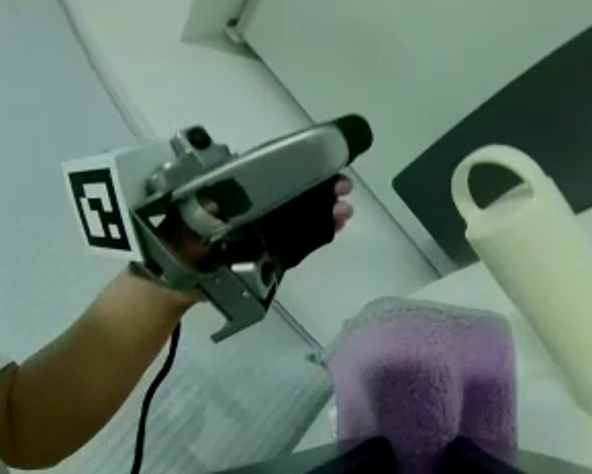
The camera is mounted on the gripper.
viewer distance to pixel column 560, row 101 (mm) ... 331
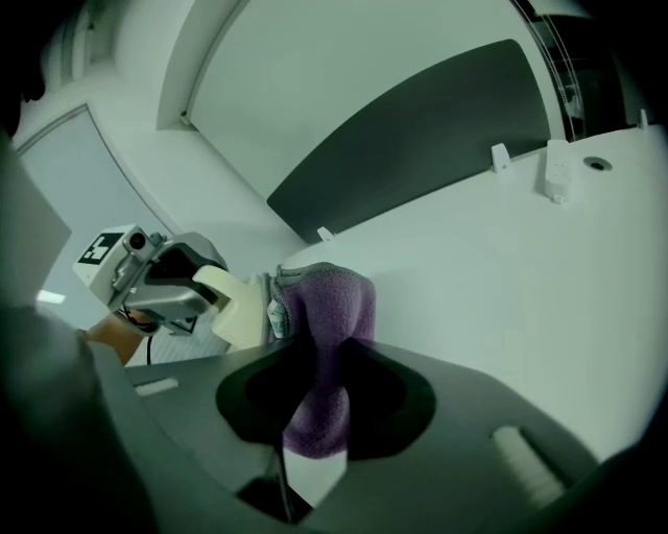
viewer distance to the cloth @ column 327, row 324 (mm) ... 102
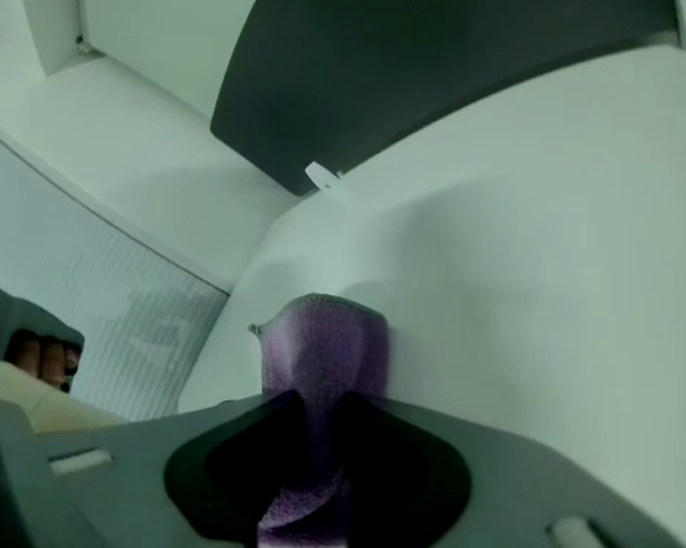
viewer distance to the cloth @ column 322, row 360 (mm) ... 101
